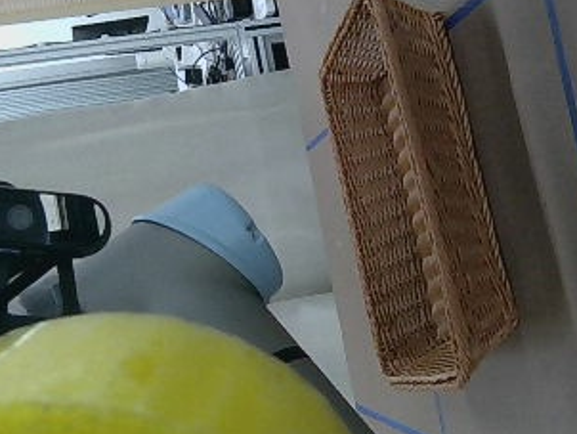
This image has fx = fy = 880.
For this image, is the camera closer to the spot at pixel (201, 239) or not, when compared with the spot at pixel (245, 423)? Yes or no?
No.
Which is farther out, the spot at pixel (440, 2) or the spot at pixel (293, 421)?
Of the spot at pixel (440, 2) and the spot at pixel (293, 421), the one farther from the camera is the spot at pixel (440, 2).
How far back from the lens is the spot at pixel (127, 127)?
The depth of the spot at pixel (127, 127) is 187.3 cm.
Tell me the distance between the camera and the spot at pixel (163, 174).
Relative to the camera, the spot at pixel (163, 174) sits at a depth of 186.9 cm.
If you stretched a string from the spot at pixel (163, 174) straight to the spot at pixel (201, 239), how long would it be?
A string stretched from the spot at pixel (163, 174) to the spot at pixel (201, 239) would measure 142.7 cm.
